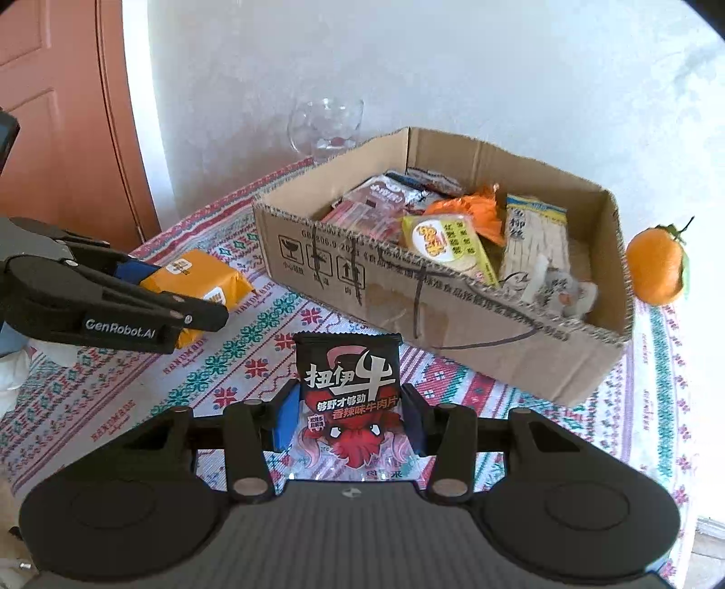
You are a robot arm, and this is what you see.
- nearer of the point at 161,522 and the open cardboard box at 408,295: The point at 161,522
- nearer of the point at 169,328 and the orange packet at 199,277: The point at 169,328
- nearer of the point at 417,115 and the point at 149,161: The point at 417,115
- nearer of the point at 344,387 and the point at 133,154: The point at 344,387
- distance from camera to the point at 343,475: 15 cm
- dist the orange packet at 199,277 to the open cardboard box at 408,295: 13 cm
